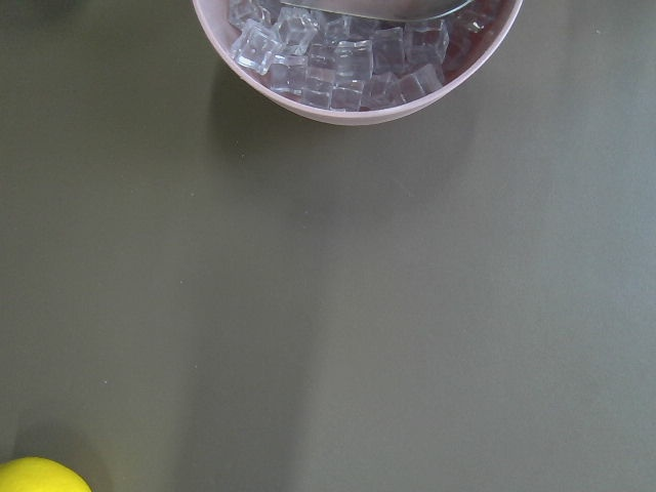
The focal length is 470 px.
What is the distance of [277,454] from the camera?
352 millimetres

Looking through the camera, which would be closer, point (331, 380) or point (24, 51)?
point (331, 380)

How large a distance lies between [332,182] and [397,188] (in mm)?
49

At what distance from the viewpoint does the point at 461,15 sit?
308mm

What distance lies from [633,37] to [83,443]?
20.55 inches

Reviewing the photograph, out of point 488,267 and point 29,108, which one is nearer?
point 488,267

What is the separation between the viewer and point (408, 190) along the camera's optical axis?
361 mm

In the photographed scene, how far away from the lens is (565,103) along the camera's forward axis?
1.176 feet

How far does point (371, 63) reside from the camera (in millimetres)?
312

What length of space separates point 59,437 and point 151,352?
96 millimetres

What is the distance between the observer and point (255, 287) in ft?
1.189

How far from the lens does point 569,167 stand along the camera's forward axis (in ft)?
1.164

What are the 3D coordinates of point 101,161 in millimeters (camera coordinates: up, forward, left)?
(66, 376, 181)

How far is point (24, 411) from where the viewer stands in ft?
1.199

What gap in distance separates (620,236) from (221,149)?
12.10 inches

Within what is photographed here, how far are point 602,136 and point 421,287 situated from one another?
0.176m

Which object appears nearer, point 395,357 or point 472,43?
point 472,43

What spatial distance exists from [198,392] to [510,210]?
272 mm

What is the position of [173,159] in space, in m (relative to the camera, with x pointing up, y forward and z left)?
(0.067, 0.373, 0.122)

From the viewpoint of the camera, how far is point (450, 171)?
360mm

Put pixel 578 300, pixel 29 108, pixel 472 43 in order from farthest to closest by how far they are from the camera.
1. pixel 29 108
2. pixel 578 300
3. pixel 472 43

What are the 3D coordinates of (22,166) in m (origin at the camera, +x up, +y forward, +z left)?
(0.063, 0.380, 0.247)

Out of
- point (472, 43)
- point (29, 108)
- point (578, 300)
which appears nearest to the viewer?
point (472, 43)
